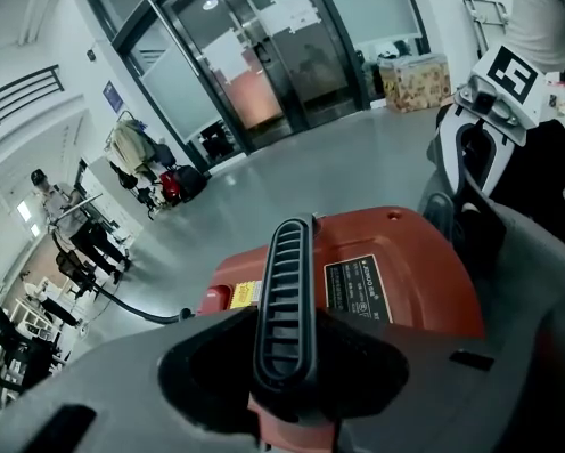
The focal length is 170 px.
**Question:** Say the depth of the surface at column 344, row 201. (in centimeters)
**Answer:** 88.1

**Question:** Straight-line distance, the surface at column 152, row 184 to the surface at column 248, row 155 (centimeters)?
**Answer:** 167.3

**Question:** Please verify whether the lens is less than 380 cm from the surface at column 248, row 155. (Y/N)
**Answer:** Y.

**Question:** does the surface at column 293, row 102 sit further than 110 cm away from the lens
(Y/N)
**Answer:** Y.

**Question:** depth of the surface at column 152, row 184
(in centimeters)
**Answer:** 235.9

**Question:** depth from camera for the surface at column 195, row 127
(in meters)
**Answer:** 2.247

